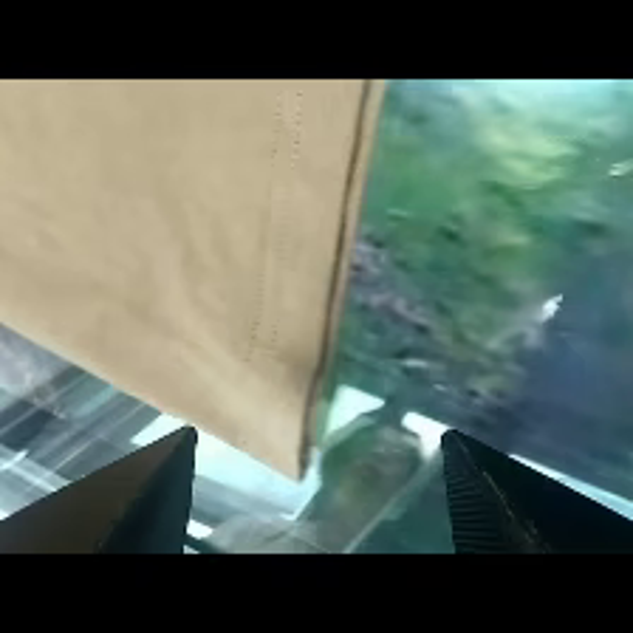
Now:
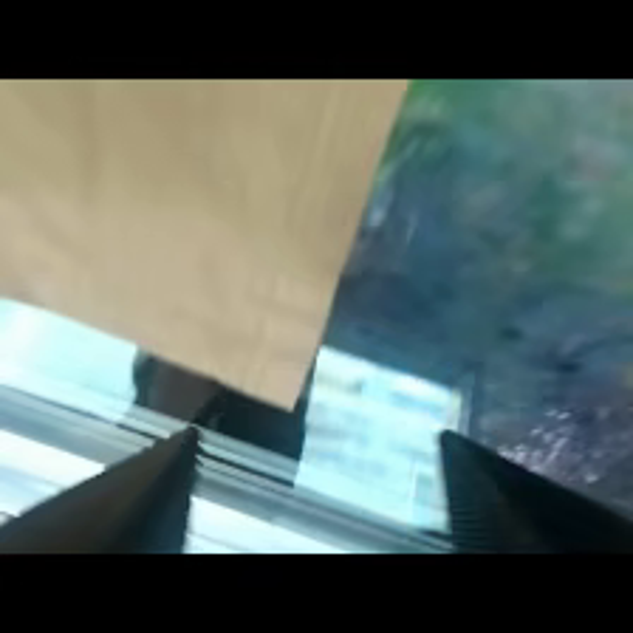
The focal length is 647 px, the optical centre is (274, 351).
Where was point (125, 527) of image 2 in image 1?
on the gripper
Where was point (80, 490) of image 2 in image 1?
on the gripper
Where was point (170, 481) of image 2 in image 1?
on the gripper
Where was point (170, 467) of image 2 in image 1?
on the gripper
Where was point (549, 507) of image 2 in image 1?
on the gripper
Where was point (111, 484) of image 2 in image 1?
on the gripper
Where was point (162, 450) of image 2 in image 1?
on the gripper
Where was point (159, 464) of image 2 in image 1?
on the gripper
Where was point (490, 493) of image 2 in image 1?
on the gripper
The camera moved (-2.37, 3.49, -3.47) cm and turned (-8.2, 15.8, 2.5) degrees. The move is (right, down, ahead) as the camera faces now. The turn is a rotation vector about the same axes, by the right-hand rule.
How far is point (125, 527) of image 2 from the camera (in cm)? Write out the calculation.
Match in image 1: it moves with the camera, so can't triangulate
Depth ≈ 12.4 cm
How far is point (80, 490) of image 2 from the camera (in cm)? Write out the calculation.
Match in image 1: it moves with the camera, so can't triangulate
Depth ≈ 12.4 cm
